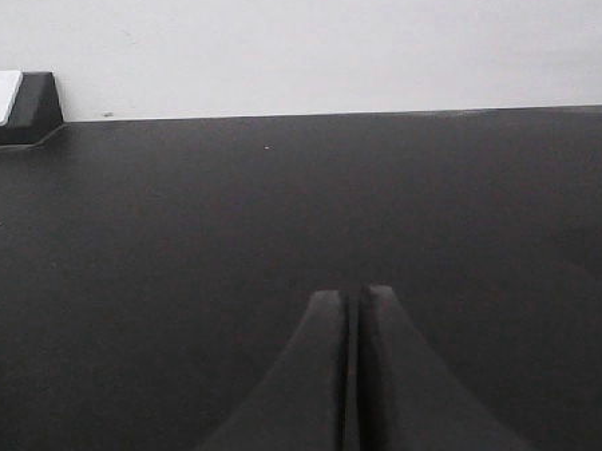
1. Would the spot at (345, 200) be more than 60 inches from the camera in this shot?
no
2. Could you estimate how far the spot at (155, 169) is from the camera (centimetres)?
72.5 centimetres
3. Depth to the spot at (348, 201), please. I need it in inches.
24.6 inches
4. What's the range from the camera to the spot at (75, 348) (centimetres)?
44.9 centimetres
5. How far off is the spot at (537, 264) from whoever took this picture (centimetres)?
50.4 centimetres
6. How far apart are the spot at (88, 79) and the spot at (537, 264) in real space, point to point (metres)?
0.628 metres
